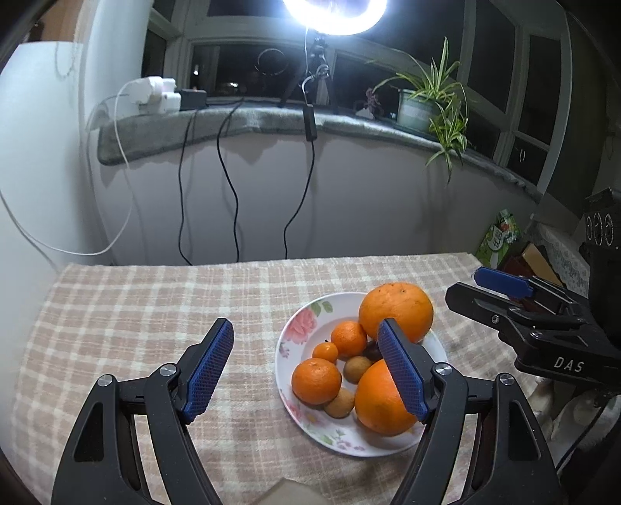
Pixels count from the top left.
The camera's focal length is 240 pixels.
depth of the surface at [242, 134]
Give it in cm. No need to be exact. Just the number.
38
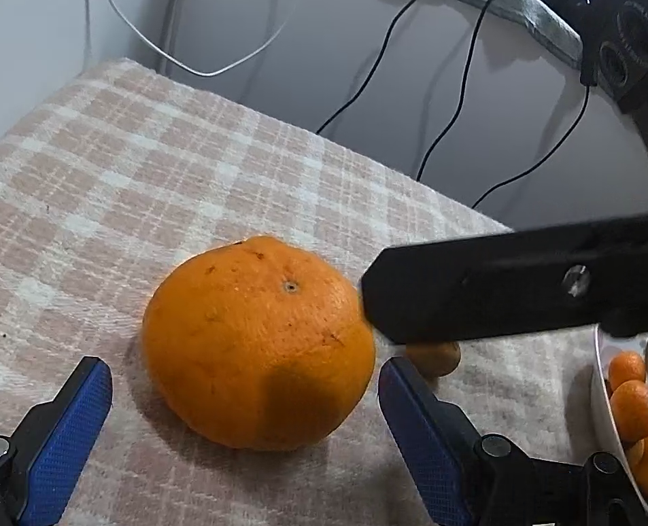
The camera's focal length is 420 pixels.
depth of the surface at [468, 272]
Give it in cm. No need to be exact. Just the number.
7
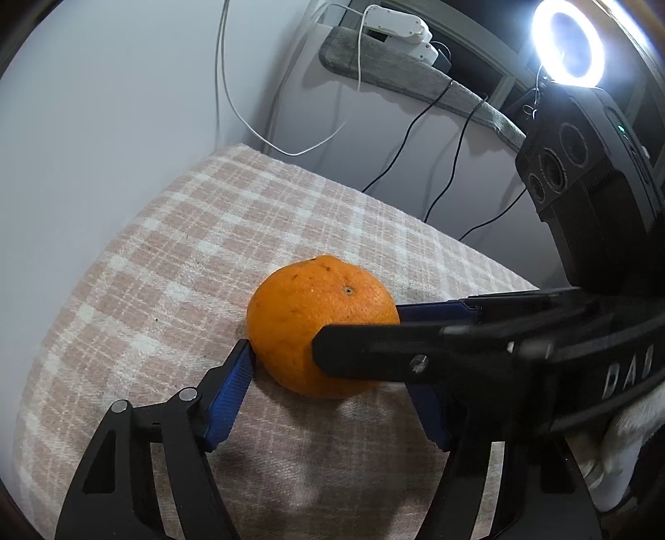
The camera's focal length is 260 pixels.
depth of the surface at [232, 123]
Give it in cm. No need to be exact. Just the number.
26
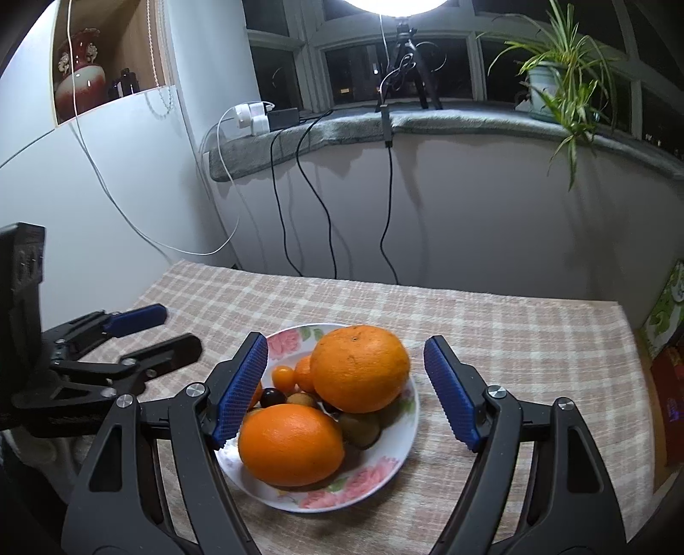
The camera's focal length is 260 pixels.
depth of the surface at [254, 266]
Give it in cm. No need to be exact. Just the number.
70
